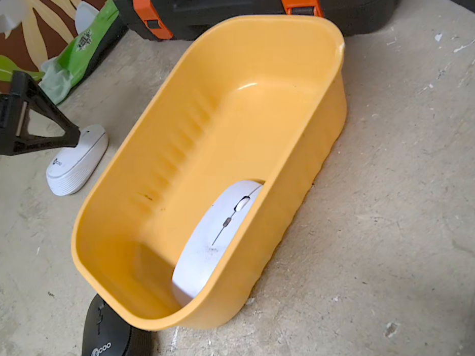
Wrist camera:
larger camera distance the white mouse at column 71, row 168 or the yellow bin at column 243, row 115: white mouse
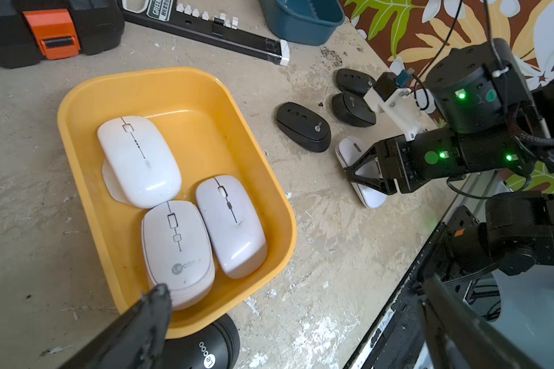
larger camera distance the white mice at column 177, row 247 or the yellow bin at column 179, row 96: yellow bin
